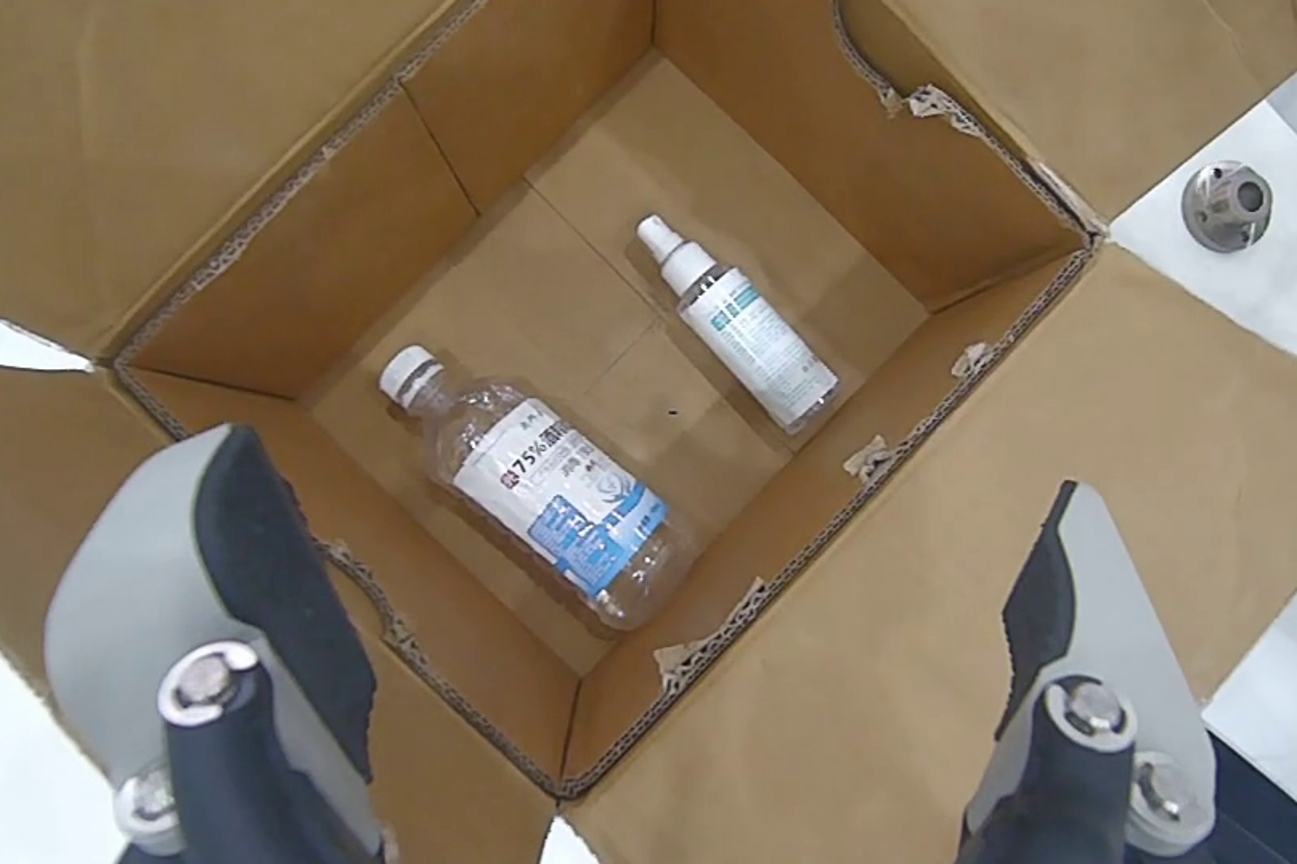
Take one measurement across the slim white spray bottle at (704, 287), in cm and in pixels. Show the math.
Real size ≈ 14.0 cm
Endpoints: (642, 220), (819, 413)
Size in pixels = √((819 - 642)² + (413 - 220)²) = 262 px
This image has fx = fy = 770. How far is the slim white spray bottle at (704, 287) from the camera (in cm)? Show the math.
Depth = focal length · real size / size in pixels = 770 · 14.0 / 262 = 41.1 cm
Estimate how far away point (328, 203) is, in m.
0.30
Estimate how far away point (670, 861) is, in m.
0.26
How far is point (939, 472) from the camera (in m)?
0.28
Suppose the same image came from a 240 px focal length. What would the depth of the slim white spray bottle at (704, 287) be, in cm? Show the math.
Depth = focal length · real size / size in pixels = 240 · 14.0 / 262 = 12.8 cm
